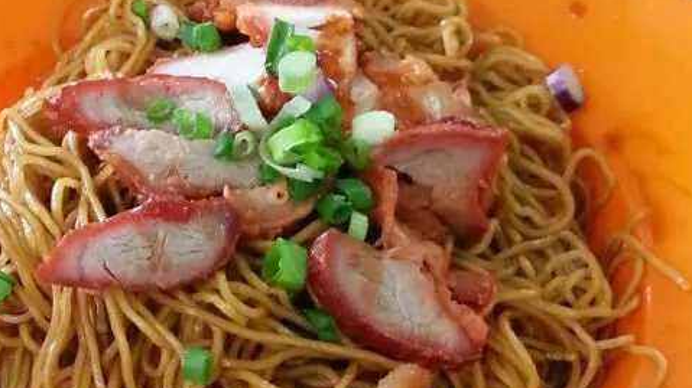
The range from the camera to the sliced barbecued pork seen at 200,176 is 372 mm.
The range from the camera to the point at 226,186 is 373 mm.
The range from the camera to the point at 15,279 is 370 mm.
